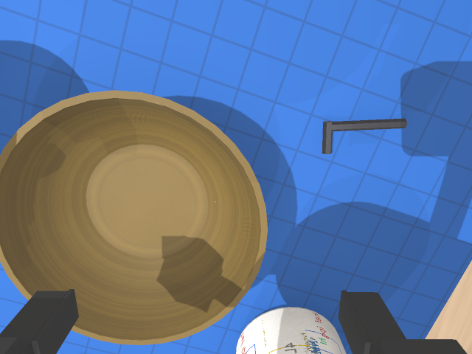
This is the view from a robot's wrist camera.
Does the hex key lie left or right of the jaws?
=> right
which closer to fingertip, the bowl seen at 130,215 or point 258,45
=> the bowl
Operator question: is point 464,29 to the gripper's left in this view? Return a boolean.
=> false
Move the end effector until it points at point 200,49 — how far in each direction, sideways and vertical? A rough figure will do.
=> left: 7 mm, up: 91 mm
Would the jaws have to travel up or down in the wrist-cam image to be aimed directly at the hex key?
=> up
